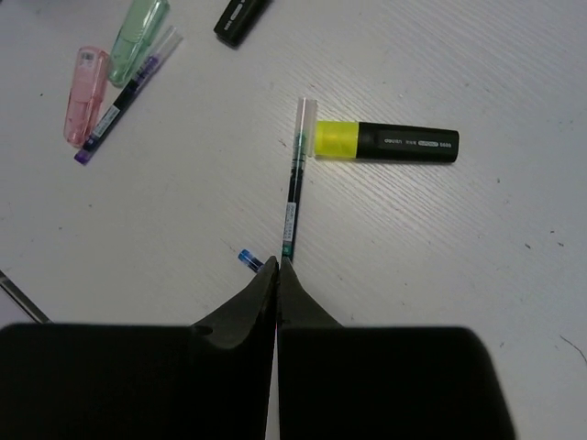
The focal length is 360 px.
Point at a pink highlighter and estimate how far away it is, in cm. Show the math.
Location: (90, 75)
Edges: (77, 147), (95, 48)
Size in the image = √((95 - 77)² + (147 - 48)²) = 101 px
Physical size ≈ 8.6 cm
Depth = focal length × physical size / size in the image = 360 × 8.6 / 101 = 30.7 cm
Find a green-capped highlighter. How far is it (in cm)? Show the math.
Location: (145, 16)
Edges: (119, 31), (149, 47)
Size in the image = √((149 - 119)² + (47 - 31)²) = 34 px
Physical size ≈ 2.7 cm
Depth = focal length × physical size / size in the image = 360 × 2.7 / 34 = 28.6 cm
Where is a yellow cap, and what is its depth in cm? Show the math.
Location: (337, 137)
Edges: (316, 138), (357, 140)
Size in the image = √((357 - 316)² + (140 - 138)²) = 41 px
Physical size ≈ 3.1 cm
Depth = focal length × physical size / size in the image = 360 × 3.1 / 41 = 27.2 cm
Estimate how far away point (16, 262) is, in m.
0.321
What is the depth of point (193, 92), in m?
0.302
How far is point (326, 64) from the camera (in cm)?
28.6
